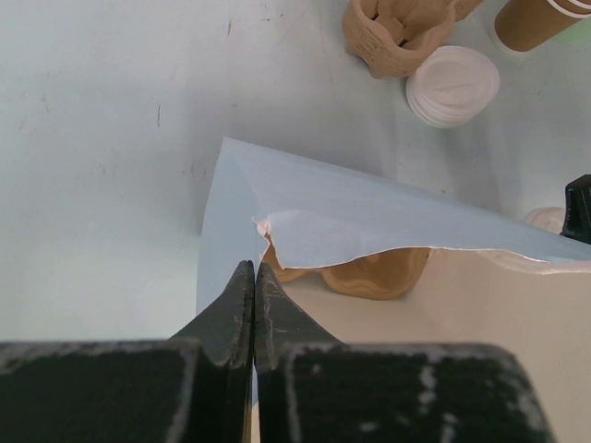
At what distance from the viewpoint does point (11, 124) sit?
37.8 centimetres

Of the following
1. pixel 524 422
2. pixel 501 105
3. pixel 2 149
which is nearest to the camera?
pixel 524 422

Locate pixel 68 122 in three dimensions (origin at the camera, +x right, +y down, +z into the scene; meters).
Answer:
(-0.237, -0.104, 0.393)

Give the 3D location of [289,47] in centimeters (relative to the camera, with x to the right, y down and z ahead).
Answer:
(-0.8, -20.9, 47.7)

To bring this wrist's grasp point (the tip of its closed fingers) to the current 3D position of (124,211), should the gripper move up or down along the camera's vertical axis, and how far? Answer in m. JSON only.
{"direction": "up", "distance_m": 0.028}

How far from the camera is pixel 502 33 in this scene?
0.542 metres

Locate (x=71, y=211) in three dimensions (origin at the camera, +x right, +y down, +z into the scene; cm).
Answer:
(-22.3, -1.0, 37.6)

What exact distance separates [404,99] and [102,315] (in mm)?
421

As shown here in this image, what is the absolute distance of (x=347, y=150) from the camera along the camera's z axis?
46.7 cm

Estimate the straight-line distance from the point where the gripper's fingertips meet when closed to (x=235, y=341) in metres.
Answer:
0.073

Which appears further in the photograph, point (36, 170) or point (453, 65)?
point (453, 65)

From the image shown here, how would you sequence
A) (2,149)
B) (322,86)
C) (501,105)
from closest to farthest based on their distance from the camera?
(2,149)
(322,86)
(501,105)

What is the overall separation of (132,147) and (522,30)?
494 millimetres

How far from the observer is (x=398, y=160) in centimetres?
48.1

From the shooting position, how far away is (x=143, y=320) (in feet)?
1.223

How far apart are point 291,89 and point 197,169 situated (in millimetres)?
148

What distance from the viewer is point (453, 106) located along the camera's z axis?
1.539 feet

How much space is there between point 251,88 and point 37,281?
0.996 feet

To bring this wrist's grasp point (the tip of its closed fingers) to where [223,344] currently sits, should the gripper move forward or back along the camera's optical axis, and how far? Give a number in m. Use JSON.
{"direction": "back", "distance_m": 0.075}

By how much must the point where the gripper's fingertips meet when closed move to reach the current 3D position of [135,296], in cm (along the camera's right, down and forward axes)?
(-14.2, 5.5, 22.7)

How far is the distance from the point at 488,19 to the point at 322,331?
24.29 inches

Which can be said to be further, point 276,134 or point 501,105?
point 501,105

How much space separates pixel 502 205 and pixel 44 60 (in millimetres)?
551

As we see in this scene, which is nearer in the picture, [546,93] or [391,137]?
[391,137]

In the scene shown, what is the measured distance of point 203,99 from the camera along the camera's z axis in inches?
17.15

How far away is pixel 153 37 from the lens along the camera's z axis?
0.437 m

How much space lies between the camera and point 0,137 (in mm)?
373
